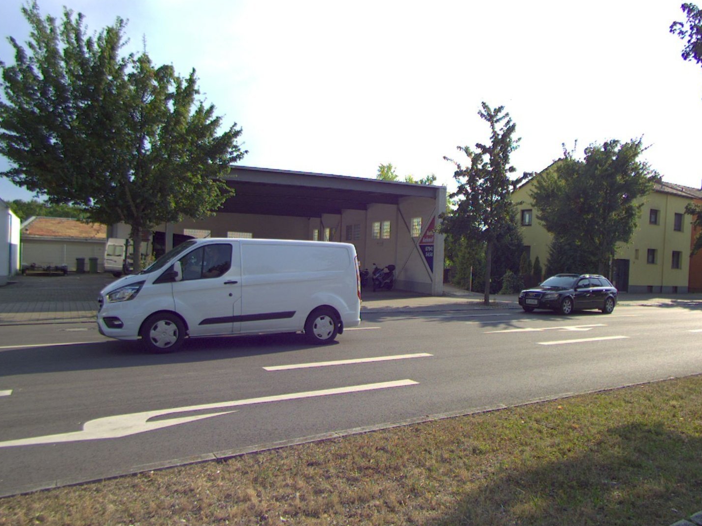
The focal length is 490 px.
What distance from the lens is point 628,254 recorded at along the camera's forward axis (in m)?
33.8

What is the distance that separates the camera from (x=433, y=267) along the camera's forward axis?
23930 millimetres

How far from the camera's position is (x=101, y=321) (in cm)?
1139

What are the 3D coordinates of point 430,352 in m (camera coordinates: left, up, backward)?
(-1.39, -1.49, -8.44)

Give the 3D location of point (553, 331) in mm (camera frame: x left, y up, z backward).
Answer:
(-4716, -1531, -11330)

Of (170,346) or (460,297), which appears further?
(460,297)

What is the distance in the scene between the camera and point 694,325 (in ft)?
44.2

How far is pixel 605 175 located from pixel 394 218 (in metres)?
10.7

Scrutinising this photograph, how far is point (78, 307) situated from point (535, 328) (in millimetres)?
12228

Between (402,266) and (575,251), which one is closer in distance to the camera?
(402,266)

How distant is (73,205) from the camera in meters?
13.4

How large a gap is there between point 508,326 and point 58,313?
11408 millimetres

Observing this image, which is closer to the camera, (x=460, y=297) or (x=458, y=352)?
(x=458, y=352)

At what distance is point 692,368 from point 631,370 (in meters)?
0.74

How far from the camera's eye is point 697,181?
4869 cm

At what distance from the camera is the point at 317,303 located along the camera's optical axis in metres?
9.34

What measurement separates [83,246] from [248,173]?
23.9m

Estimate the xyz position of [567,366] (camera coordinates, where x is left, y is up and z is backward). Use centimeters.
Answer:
(-324, -149, -726)

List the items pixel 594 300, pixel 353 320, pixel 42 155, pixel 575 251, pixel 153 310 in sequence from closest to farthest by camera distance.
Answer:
pixel 153 310 → pixel 353 320 → pixel 42 155 → pixel 594 300 → pixel 575 251

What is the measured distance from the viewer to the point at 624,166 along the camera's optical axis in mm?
24089

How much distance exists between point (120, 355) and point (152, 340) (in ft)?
4.11

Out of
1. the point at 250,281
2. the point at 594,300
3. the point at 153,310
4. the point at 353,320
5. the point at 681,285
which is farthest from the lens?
the point at 681,285

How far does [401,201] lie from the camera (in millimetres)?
27168
